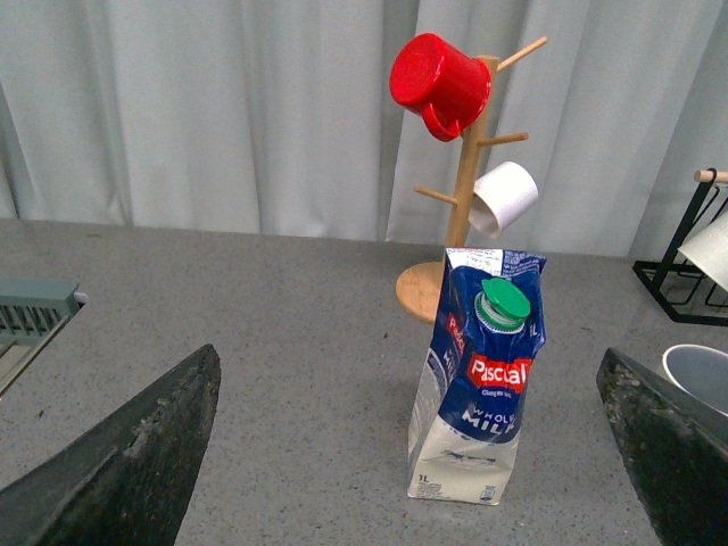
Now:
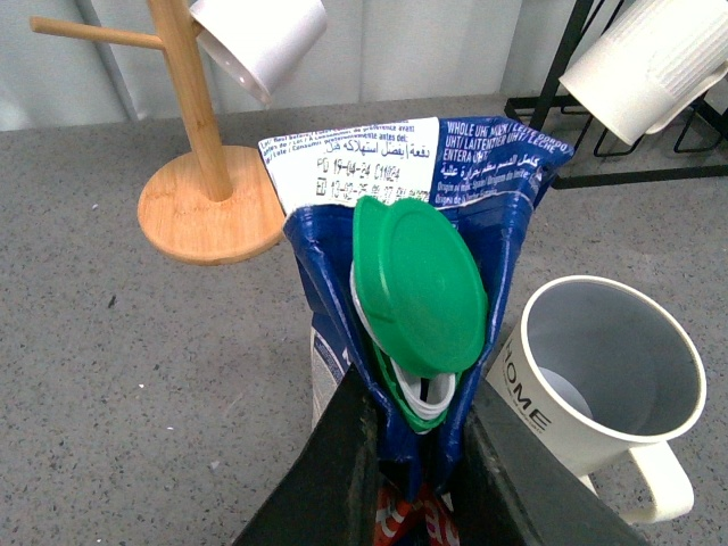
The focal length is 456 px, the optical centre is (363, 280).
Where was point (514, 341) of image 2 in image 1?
[655, 371]
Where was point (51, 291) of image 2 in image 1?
[350, 324]
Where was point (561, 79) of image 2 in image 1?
[679, 249]
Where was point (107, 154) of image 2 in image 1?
[369, 257]
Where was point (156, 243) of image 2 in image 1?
[410, 308]
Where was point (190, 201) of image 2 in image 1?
[429, 289]
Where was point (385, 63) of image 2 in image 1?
[549, 228]
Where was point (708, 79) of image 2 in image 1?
out of view
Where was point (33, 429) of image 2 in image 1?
[353, 388]
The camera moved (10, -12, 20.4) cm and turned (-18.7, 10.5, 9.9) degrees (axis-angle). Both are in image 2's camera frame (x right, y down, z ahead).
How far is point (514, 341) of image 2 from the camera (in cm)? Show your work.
Same point in image 1: (655, 371)
Lens distortion: small
Corrected for the turn = (655, 371) rotated by (18.7, -10.5, -9.9) degrees = (547, 179)
Disparity in y = 179 - 341 = -162 px
Pixels from centre = 179 - 280 = -101 px
Depth = (focal length * move down - pixels from centre * move ahead) / disparity = (456 * (-12) - (-101) * 20.4) / (-162) = (-5472 - (-2060.4)) / (-162) = -3411.6 / (-162) = 21.1 cm
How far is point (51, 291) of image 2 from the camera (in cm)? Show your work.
Same point in image 1: (350, 324)
Lens distortion: small
Corrected for the turn = (350, 324) rotated by (18.7, -10.5, -9.9) degrees = (258, 182)
Disparity in x = 258 - 51 = 207 px
Pixels from centre = 258 - 363 = -105 px
Depth = (focal length * move right - pixels from centre * move ahead) / disparity = (456 * 10 - (-105) * 20.4) / 207 = (4560 - (-2142)) / 207 = 6702 / 207 = 32.4 cm
